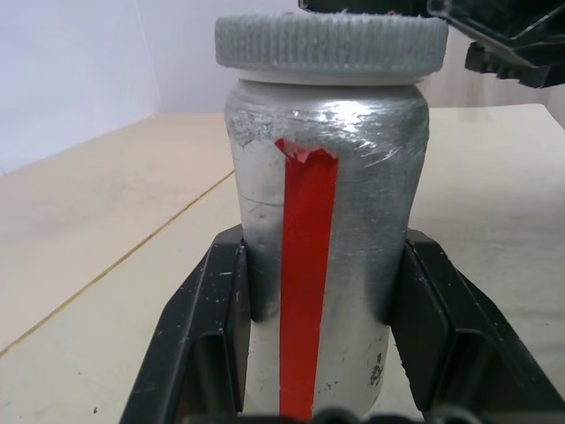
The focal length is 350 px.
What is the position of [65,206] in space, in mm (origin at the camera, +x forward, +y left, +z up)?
(394, 248, 8)

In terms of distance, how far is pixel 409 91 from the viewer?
64 mm

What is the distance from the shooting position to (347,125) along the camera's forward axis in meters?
0.060

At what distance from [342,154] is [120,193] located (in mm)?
399

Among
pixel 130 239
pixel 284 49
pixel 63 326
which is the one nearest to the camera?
pixel 284 49

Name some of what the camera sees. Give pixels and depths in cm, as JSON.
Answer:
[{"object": "ribbed grey lid", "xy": [331, 42], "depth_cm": 5.6}]

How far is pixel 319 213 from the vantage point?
0.209 ft

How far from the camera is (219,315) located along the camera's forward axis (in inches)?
2.40

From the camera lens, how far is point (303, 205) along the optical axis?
6.3 cm

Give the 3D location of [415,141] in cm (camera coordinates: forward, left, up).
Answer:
(6.5, -2.5, 1.3)

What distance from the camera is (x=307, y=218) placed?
0.211 ft

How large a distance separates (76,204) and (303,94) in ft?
1.348

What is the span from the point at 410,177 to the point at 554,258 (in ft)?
0.641

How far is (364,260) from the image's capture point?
2.77 inches

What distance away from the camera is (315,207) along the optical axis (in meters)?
0.063

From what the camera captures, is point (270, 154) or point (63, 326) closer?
point (270, 154)

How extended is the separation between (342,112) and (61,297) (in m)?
0.263

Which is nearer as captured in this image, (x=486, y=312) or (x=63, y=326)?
(x=486, y=312)
